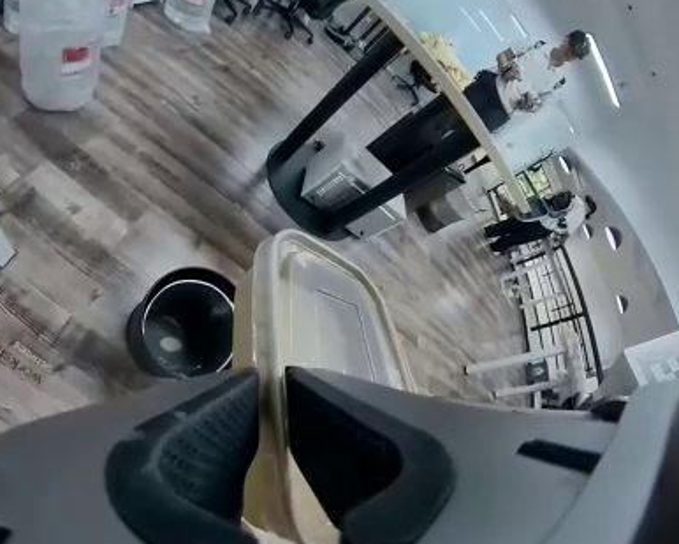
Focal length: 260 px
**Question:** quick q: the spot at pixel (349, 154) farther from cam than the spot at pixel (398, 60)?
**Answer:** No

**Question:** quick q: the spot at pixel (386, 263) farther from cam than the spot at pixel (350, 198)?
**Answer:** Yes

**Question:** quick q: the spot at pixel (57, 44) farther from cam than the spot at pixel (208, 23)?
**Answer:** No

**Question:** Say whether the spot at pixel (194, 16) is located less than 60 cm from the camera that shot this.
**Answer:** No

